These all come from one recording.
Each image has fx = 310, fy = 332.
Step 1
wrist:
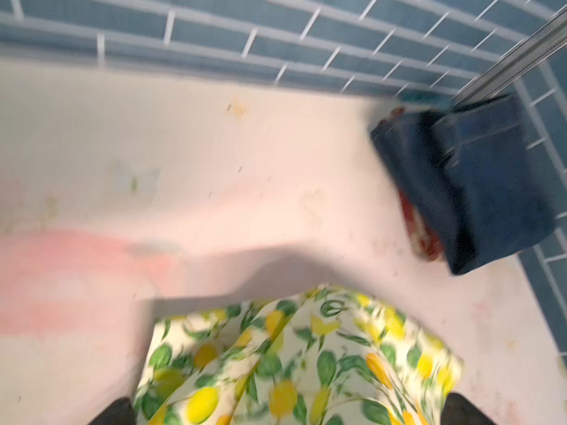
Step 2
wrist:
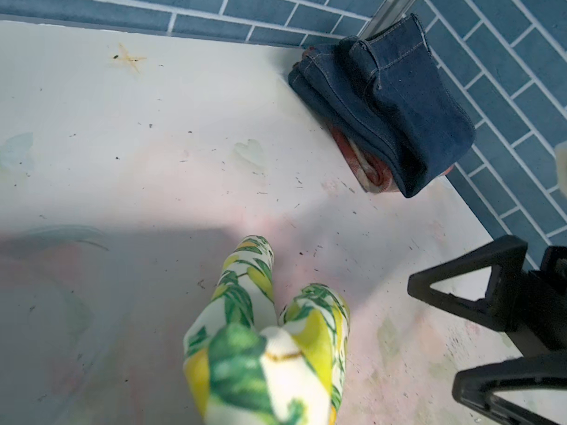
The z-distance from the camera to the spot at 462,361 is 0.34 m.
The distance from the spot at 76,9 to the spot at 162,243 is 0.24 m.
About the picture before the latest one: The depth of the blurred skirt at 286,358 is 0.21 m.
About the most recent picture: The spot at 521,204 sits 0.56 m from the camera.
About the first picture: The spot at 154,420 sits 0.20 m from the camera.
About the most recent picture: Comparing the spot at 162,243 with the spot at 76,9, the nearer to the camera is the spot at 162,243.
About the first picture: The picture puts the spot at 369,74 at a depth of 0.50 m.
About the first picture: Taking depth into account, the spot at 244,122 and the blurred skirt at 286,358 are 0.26 m apart.
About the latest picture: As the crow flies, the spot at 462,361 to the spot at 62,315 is 0.37 m.
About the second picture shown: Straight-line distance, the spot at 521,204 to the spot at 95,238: 0.66 m.
